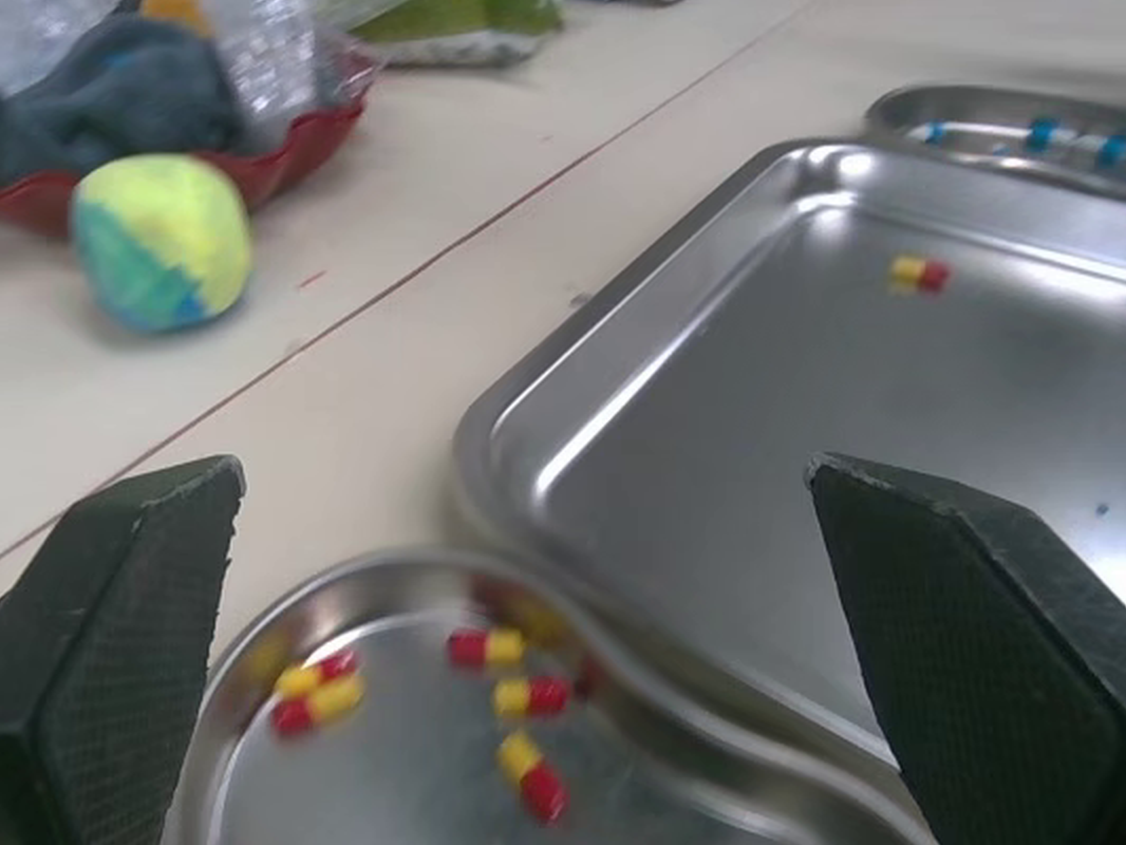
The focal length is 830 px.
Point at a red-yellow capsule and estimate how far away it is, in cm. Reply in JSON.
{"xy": [543, 795], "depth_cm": 18.6}
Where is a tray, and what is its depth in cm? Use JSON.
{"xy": [389, 812], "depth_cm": 18.7}
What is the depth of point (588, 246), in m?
0.369
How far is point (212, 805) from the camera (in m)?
0.184
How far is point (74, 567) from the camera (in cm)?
6.9
